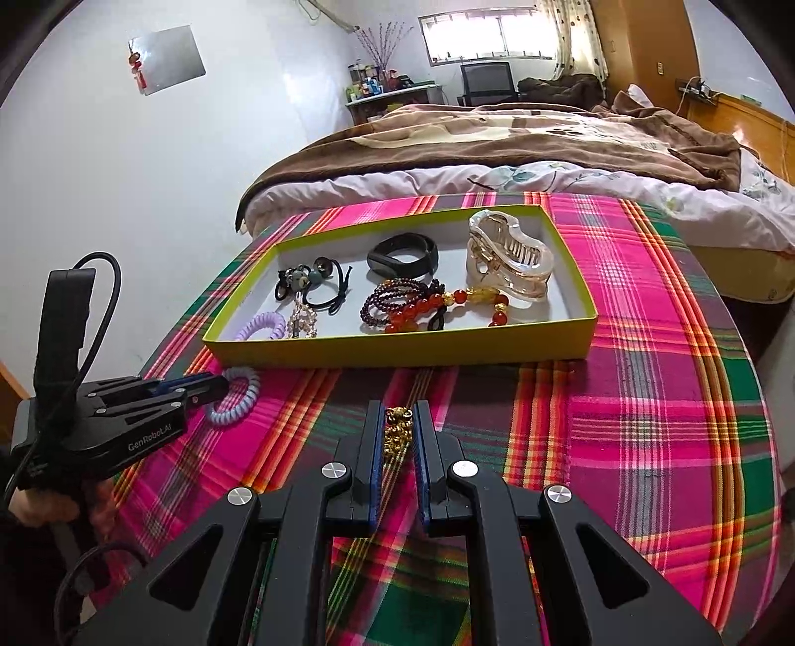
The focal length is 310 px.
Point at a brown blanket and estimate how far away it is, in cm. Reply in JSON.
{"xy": [390, 140], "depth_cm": 86.3}
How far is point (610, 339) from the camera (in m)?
0.16
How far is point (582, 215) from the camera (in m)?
0.27
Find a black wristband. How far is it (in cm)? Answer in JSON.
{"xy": [382, 263], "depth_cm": 24.9}
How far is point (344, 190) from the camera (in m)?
0.69
